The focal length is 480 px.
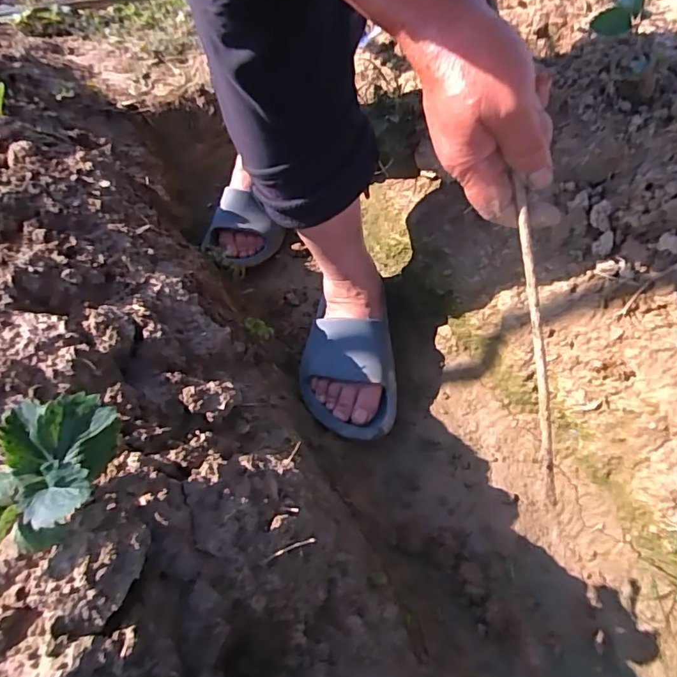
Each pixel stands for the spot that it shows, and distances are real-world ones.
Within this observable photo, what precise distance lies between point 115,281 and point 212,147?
0.517 meters

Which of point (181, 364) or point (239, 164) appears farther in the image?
point (239, 164)

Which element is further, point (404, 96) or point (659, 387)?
point (404, 96)

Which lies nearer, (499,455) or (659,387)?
(659,387)

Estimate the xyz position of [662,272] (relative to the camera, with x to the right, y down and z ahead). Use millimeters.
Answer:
(307, -64, 459)

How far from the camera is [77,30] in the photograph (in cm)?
100.9

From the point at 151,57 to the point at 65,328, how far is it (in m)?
0.740

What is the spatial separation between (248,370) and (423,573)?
0.887 ft

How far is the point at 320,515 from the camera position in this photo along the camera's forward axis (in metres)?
0.384

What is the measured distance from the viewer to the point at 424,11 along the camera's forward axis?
25.3cm

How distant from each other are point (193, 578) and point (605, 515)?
1.326 ft

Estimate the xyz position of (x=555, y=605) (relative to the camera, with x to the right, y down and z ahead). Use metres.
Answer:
(0.211, 0.259, 0.487)

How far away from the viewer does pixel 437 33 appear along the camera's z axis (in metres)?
0.254

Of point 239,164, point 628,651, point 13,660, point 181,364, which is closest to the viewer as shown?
point 13,660

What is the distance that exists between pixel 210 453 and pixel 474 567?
30.1cm

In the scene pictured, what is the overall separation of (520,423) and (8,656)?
486 mm

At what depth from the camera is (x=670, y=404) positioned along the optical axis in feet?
1.438

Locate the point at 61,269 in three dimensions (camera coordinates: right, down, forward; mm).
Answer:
(-238, -60, 411)

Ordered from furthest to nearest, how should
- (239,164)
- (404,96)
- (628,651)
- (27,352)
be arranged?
1. (239,164)
2. (404,96)
3. (628,651)
4. (27,352)

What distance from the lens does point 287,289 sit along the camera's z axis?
73.9cm

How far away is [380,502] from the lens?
0.533 meters

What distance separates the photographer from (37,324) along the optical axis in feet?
1.209

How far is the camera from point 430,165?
586mm
